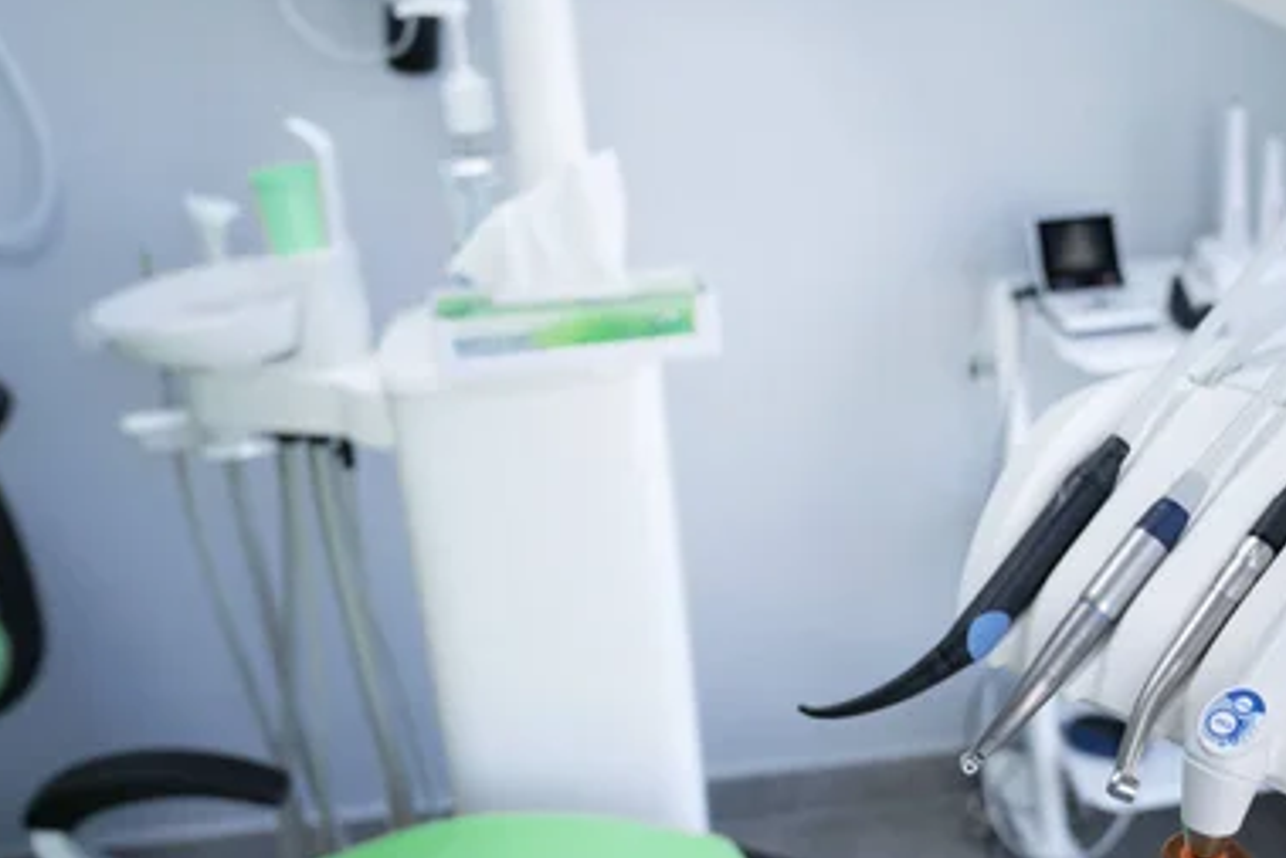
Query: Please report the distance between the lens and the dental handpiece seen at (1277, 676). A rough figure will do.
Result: I'd say 94 centimetres.
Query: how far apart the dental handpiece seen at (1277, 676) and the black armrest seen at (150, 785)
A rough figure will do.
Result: Roughly 138 centimetres.
